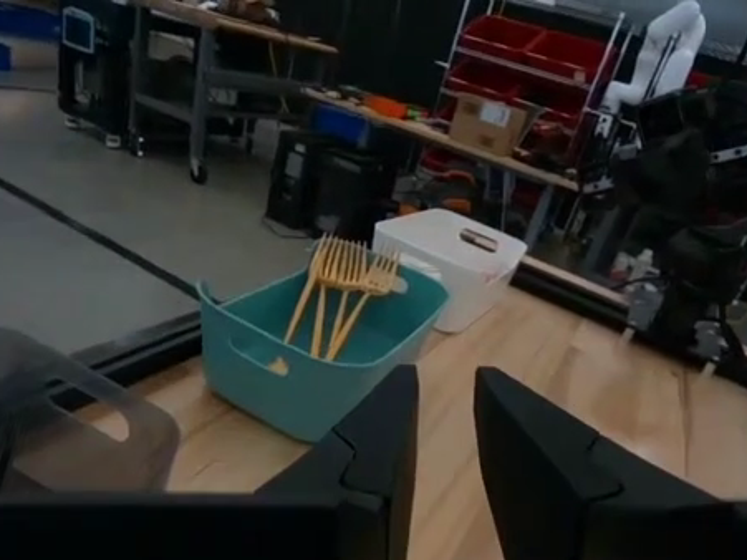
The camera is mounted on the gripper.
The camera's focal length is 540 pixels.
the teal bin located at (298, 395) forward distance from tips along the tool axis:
0.198 metres
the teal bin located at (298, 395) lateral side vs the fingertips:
left
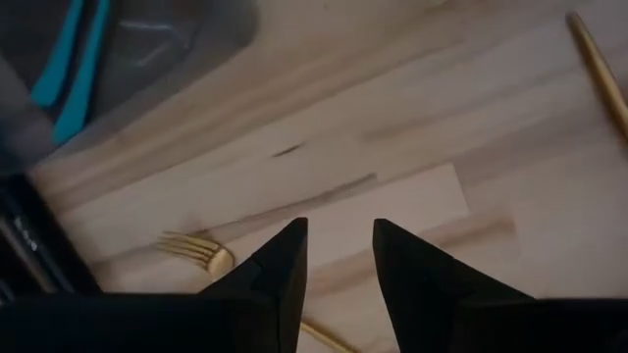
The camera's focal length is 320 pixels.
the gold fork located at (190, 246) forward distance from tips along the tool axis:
0.122 metres
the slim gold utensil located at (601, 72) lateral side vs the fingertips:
right
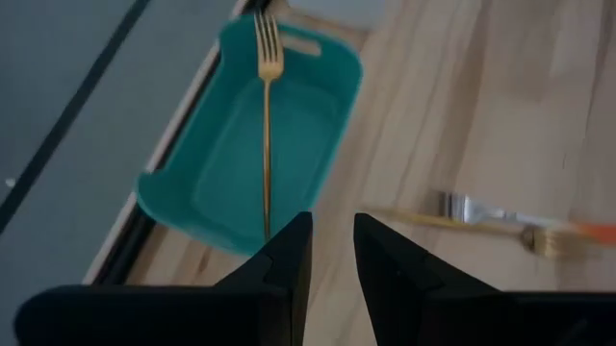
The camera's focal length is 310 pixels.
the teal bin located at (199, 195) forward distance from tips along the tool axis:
0.197 metres
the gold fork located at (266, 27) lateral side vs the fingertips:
left
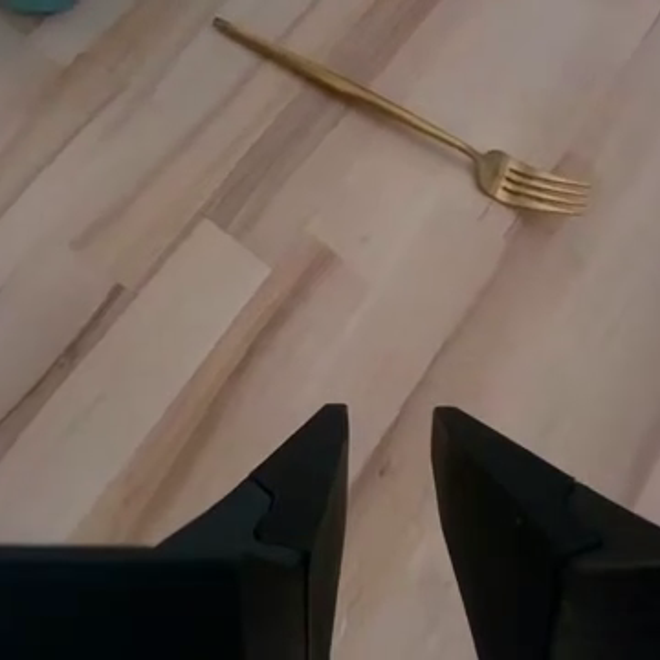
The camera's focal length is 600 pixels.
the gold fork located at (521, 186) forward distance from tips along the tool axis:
0.237 metres
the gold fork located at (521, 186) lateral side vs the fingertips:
right
